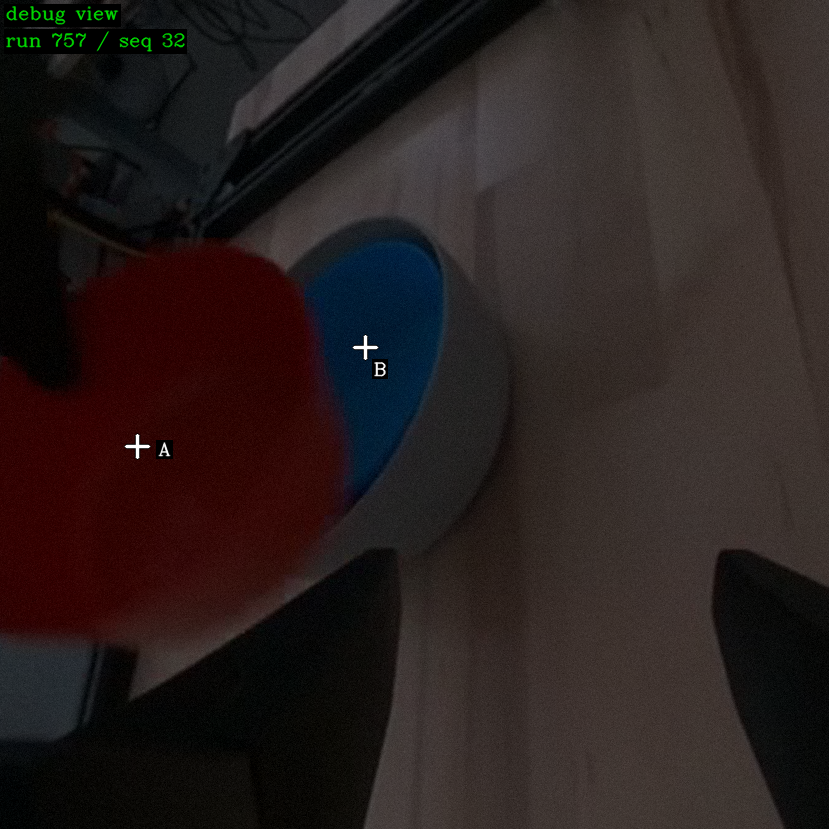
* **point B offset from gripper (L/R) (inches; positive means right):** -2.7
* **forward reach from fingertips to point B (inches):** 10.6
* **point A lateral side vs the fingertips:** left
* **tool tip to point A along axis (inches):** 5.6
